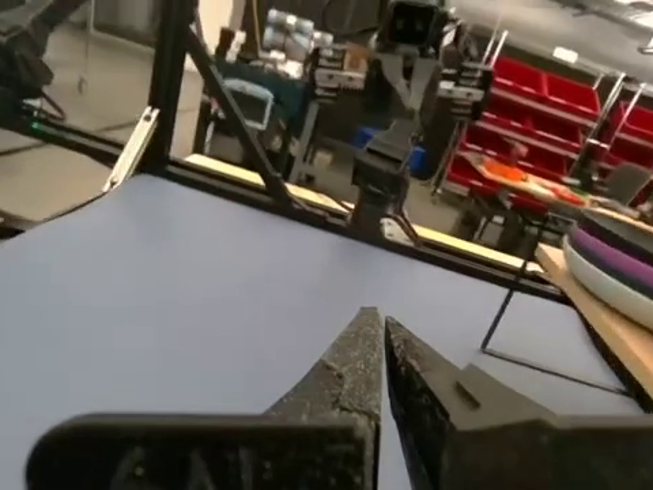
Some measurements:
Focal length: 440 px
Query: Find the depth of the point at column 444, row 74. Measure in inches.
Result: The point at column 444, row 74 sits about 17.3 in away.
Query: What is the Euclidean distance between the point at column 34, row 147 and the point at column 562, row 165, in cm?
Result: Best guess: 391.6 cm.
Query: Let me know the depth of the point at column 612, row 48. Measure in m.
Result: I'd say 3.933 m.
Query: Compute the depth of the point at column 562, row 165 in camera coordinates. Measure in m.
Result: 3.590 m or so.
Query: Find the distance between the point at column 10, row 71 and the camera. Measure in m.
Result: 0.685 m or so.
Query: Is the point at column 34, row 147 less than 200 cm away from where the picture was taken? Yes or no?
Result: No
